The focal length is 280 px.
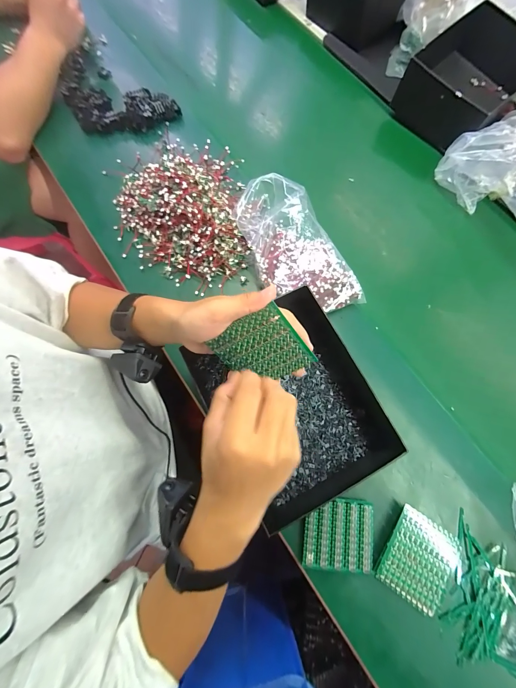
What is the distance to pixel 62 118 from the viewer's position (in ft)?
1.846

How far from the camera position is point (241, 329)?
264 mm

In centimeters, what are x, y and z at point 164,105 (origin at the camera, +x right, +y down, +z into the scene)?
(-18.3, -46.7, 55.3)

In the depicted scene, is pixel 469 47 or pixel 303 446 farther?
pixel 469 47

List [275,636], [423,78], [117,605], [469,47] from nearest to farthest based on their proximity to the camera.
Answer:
1. [117,605]
2. [275,636]
3. [423,78]
4. [469,47]

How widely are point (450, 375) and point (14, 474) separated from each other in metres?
0.720

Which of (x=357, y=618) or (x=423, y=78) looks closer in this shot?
(x=357, y=618)

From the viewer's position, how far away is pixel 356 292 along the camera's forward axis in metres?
0.437

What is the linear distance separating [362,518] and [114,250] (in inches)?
21.97

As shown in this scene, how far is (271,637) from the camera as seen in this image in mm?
477

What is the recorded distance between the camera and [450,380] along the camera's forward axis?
0.598 metres

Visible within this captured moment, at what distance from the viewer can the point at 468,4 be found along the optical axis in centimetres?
60.1

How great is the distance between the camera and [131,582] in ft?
0.938

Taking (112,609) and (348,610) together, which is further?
(348,610)

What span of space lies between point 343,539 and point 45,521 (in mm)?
328

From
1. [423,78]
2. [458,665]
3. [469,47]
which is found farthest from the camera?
[469,47]

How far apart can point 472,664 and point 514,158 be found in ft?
2.441

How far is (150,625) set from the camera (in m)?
0.273

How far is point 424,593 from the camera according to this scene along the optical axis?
1.088 feet

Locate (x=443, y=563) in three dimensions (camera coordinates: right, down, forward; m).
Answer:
(0.236, 0.280, 0.345)

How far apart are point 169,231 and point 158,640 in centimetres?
52.6

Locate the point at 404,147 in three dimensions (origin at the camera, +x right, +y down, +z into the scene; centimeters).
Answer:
(33.7, -44.6, 63.1)

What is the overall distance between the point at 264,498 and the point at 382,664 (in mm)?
318
